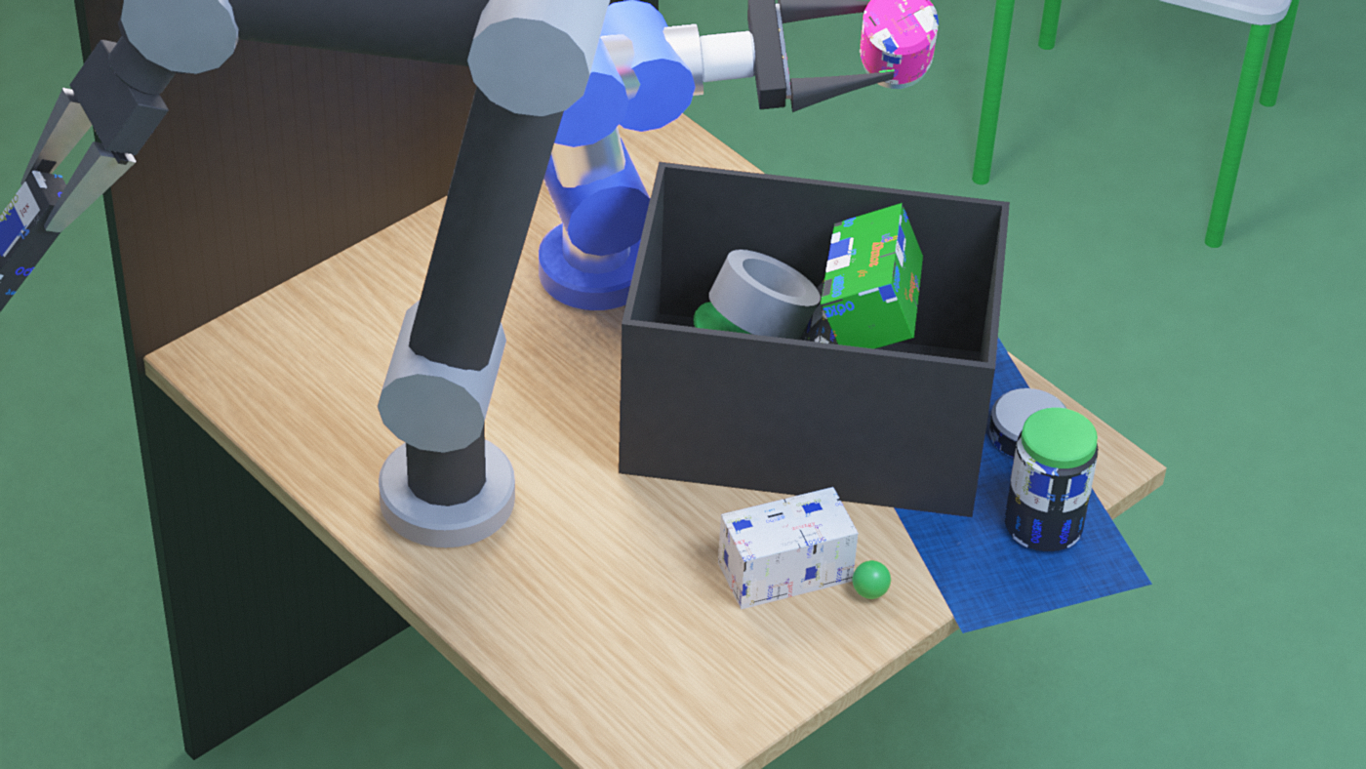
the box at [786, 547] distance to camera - 2.84 m
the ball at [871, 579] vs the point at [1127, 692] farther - the point at [1127, 692]
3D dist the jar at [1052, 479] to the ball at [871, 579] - 0.21 m
